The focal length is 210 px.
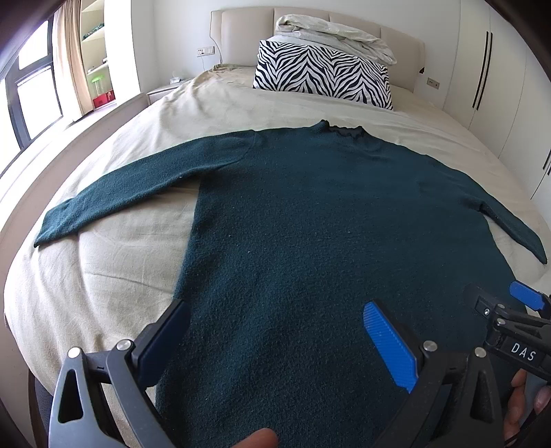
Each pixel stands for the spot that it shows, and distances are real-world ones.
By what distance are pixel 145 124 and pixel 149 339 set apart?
60.5 cm

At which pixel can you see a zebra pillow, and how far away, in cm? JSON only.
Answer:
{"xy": [323, 79], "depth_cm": 66.8}

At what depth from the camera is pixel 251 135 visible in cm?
36.4

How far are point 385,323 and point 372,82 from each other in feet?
3.199

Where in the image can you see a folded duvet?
(338,34)

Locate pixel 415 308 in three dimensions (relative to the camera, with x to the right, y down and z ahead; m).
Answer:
(0.141, 0.071, 0.170)

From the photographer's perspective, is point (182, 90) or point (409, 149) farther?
point (182, 90)

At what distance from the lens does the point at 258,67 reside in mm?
687

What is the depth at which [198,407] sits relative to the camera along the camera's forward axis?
11.4cm

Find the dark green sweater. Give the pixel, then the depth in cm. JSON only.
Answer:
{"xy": [310, 224], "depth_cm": 23.4}

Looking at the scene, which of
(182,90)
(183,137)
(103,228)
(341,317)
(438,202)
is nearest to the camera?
(341,317)

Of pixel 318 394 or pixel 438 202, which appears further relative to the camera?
pixel 438 202

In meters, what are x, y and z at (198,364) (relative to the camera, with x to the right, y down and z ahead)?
(-0.061, 0.101, 0.138)

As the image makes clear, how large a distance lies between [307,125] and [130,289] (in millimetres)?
453

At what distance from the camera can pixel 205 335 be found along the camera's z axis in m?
0.154

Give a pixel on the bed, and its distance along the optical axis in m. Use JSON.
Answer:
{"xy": [120, 275], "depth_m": 0.179}

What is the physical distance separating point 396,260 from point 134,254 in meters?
0.293

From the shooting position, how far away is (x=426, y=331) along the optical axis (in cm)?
15.4

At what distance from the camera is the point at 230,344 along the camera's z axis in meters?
0.152

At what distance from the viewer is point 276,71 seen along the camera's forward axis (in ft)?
2.219

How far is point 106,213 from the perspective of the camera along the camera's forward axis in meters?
0.229
